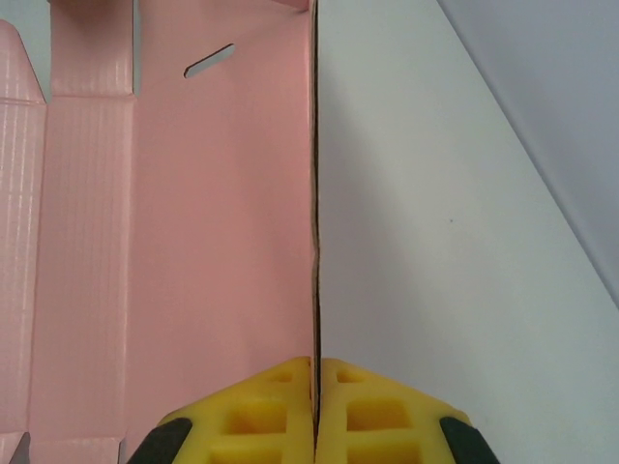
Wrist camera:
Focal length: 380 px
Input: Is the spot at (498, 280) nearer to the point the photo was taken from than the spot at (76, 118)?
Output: no
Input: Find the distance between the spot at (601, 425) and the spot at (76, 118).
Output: approx 42.3cm
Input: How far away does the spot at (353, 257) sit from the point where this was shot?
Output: 27.5cm, roughly.
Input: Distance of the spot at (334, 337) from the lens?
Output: Depth: 24.4cm.
